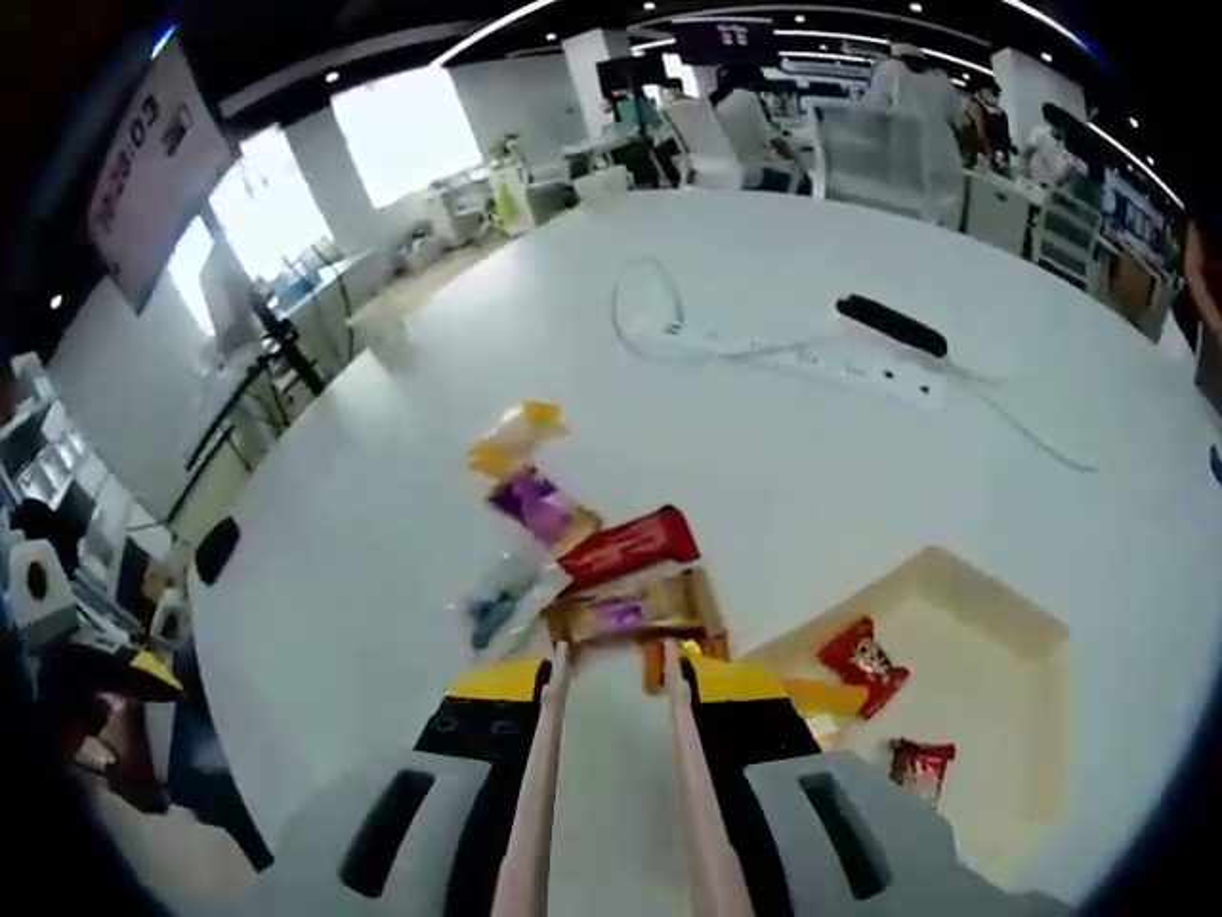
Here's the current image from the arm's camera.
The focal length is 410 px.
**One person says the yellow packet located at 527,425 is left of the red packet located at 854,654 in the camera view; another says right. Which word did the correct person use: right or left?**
left

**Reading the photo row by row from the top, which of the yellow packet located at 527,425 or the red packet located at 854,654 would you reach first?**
the yellow packet

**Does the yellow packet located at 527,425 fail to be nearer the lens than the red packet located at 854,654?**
yes

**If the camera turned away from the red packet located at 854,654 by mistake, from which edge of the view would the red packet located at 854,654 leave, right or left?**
right

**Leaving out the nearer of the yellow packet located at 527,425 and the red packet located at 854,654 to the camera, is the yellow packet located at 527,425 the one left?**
yes

